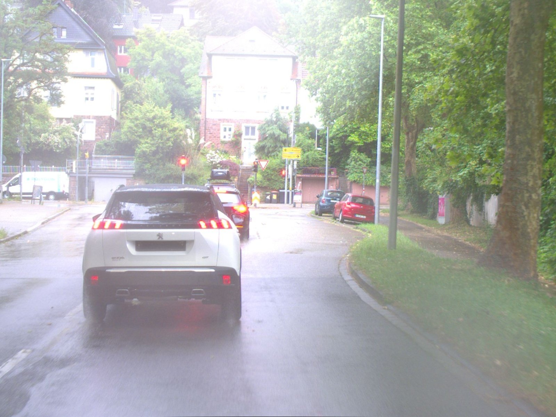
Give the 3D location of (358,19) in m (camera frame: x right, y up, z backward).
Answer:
(3.75, 8.77, -55.77)

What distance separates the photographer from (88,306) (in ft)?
40.2

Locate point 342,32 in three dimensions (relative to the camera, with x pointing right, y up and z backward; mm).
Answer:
(3334, 9018, -61448)

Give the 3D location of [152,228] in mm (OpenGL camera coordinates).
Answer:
(-1312, -208, -12446)

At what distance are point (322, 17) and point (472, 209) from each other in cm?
2085

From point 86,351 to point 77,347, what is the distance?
13 centimetres

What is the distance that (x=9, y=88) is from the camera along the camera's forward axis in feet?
247

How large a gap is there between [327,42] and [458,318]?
47865mm

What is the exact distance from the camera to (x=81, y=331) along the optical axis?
481 inches

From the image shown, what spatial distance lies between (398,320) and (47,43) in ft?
212

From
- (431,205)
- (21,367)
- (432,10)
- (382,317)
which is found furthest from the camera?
(431,205)

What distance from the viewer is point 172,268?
12.4 metres

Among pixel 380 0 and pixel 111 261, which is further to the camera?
pixel 380 0

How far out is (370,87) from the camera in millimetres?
51735

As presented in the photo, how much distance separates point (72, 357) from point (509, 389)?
12.7 ft

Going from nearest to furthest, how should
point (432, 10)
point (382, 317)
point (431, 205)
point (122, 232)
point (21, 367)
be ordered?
point (21, 367)
point (122, 232)
point (382, 317)
point (432, 10)
point (431, 205)

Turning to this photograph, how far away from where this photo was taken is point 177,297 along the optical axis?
1240 centimetres

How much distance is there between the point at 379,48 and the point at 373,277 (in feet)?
103

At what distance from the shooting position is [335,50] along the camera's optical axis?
196ft

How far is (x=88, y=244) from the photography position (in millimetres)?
12438

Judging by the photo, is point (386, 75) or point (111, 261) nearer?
point (111, 261)

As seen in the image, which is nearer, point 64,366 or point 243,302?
point 64,366
